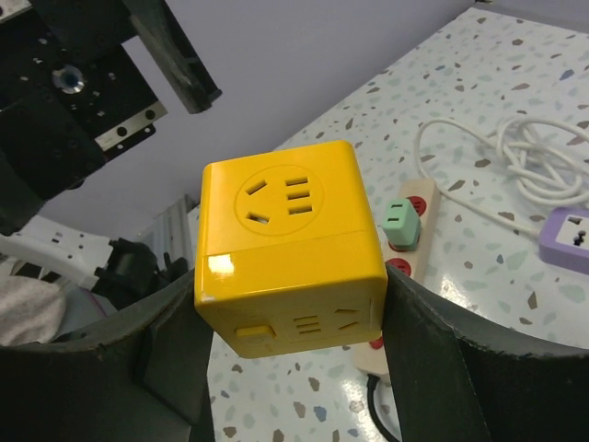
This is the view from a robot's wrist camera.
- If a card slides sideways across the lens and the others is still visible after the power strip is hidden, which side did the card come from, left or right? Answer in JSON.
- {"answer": "right"}
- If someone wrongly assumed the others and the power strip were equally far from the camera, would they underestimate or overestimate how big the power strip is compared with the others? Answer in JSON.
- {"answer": "underestimate"}
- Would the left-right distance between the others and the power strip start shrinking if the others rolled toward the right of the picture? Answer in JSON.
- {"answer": "yes"}
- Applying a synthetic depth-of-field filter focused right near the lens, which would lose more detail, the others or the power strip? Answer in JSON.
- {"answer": "the power strip"}
